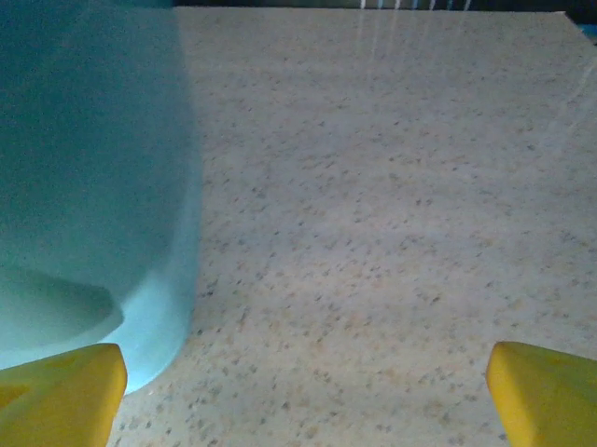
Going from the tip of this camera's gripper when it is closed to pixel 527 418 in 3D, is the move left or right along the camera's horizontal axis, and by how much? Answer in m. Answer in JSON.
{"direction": "right", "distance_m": 0.048}

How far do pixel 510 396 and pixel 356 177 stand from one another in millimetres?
164

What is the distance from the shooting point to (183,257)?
0.190 metres

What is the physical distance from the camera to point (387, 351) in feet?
0.537

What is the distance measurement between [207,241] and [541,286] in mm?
176

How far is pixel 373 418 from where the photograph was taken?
147 millimetres

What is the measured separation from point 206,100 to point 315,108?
86 mm

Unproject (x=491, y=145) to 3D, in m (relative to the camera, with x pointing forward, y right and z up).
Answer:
(0.252, 0.133, 0.057)

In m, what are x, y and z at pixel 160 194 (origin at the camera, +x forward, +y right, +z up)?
(0.217, -0.083, 0.020)

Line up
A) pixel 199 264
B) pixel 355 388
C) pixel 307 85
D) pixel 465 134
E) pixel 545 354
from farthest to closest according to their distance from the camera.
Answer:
pixel 307 85 > pixel 465 134 > pixel 199 264 > pixel 355 388 > pixel 545 354

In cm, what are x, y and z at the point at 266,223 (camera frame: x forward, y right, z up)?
(20.9, -1.9, 0.2)

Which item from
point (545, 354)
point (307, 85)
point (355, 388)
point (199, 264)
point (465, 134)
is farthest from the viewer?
point (307, 85)

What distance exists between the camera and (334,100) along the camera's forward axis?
284 millimetres

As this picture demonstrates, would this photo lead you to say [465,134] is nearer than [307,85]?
Yes

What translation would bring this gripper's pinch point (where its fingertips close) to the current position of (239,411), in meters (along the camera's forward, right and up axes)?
(0.055, -0.026, -0.041)

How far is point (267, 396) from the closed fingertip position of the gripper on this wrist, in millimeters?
71

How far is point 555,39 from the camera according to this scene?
1.141 ft

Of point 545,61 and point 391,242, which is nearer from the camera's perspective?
point 391,242

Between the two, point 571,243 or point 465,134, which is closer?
point 571,243

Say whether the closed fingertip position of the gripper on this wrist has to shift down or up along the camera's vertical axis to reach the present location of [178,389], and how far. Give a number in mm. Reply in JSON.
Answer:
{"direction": "down", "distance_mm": 34}

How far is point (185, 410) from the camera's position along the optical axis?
148 millimetres

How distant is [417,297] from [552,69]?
272 millimetres

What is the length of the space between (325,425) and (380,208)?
0.121 m

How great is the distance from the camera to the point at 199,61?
1.057ft

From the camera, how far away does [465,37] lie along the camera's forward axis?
350 mm

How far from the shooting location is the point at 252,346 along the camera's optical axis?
0.165 metres

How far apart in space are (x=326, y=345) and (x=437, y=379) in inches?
1.94
